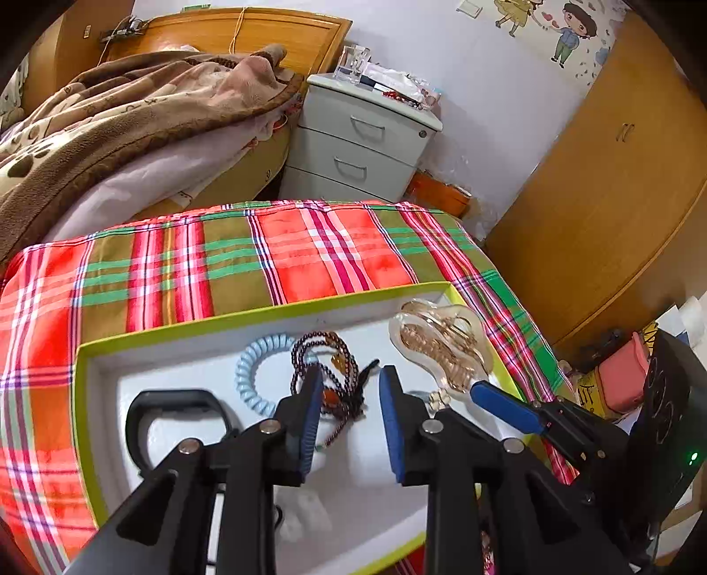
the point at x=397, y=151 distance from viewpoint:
68.9 cm.
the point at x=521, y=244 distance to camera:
99.7 cm.
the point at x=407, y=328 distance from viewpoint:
19.3 cm.
